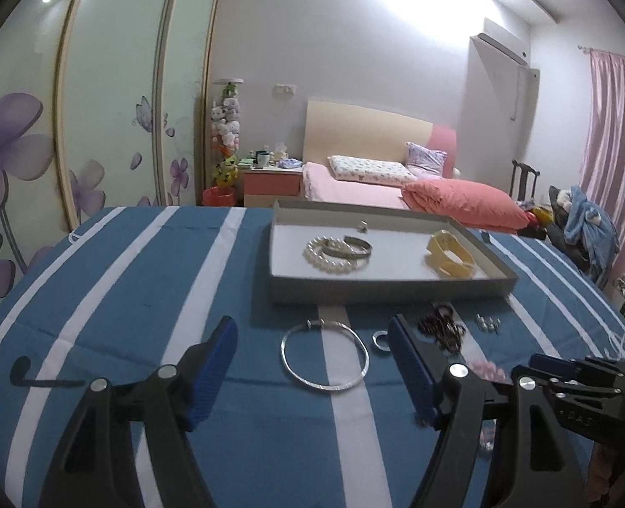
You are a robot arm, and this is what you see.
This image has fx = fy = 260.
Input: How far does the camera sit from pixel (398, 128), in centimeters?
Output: Around 204.3 cm.
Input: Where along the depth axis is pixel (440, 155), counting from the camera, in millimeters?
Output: I'd estimate 2111 mm.
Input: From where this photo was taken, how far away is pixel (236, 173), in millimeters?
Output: Looks like 2014 mm.
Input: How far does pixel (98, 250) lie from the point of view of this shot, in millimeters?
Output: That's 283 mm.
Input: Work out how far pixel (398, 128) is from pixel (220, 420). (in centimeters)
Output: I'd say 242.2 cm.
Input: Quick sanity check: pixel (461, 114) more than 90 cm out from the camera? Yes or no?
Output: yes
